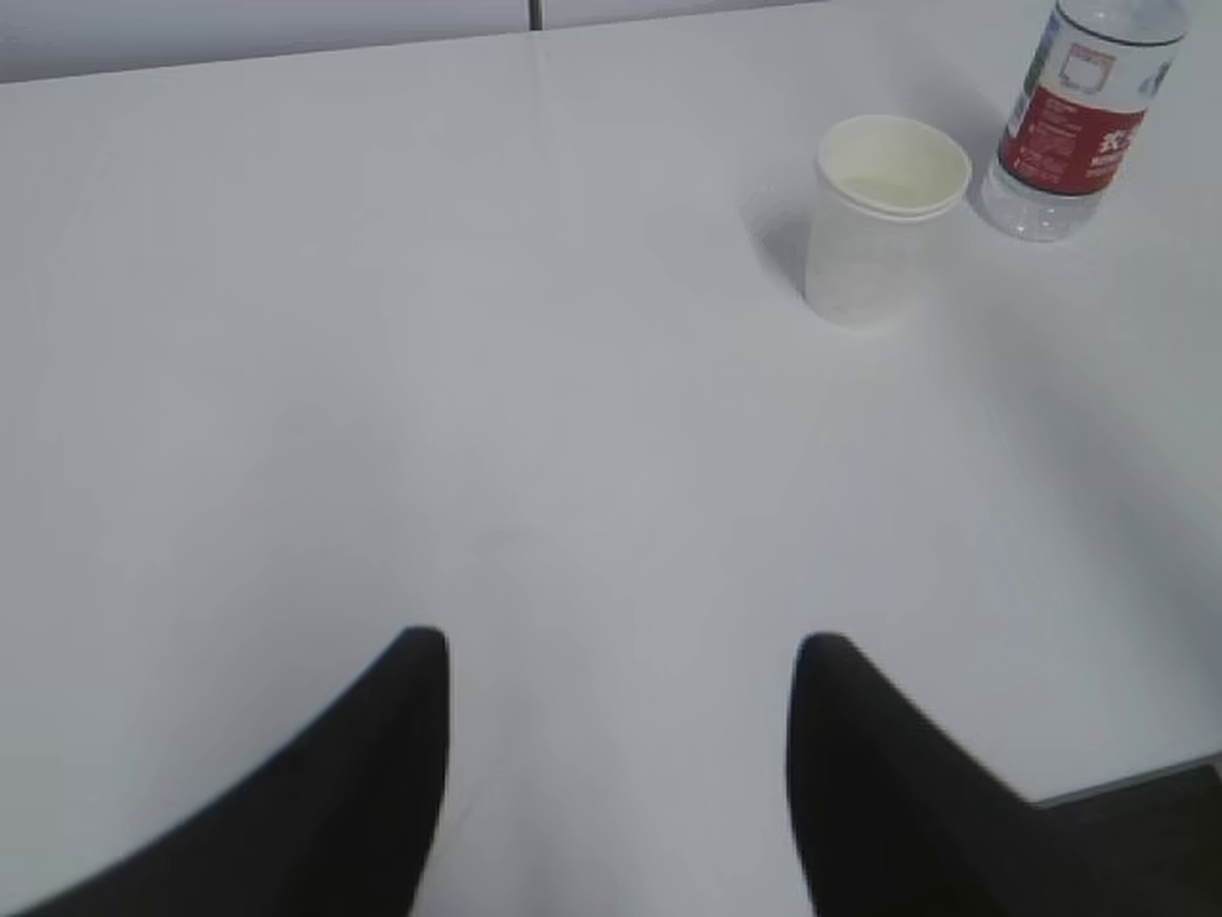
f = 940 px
**Question:** Which way, left or right, would the bottle at (1074, 119) travel in the picture if someone kicked it straight at the cup?
(A) right
(B) left
**Answer:** (B)

**Question:** Which has fewer pixel columns between it and the image's right edge: the bottle at (1074, 119) or the cup?
(A) the bottle
(B) the cup
**Answer:** (A)

